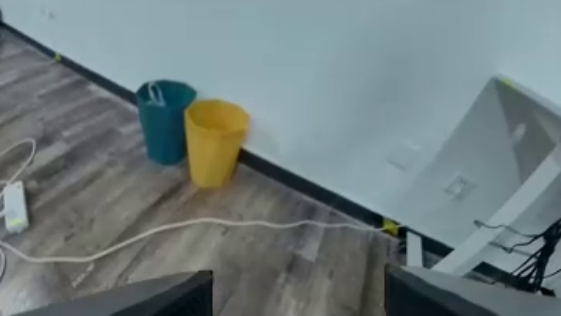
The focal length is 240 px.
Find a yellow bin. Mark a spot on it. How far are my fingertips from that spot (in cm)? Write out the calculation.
Where the fingertips would meet: at (312, 263), depth ≈ 11.0 cm
Yellow bin: at (221, 138), depth ≈ 78.9 cm
Forward = object depth - fingertip depth = 78.9 - 11.0 = 67.9 cm
Right of the fingertips ≈ -26.7 cm
Down from the fingertips ≈ -10.8 cm
Total distance = sqrt(forward^2 + right^2 + down^2) = sqrt(67.9^2 + (-26.7)^2 + (-10.8)^2) = 73.8 cm
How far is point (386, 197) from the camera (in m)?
0.950
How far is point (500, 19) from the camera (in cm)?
52.2
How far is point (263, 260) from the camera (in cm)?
78.5
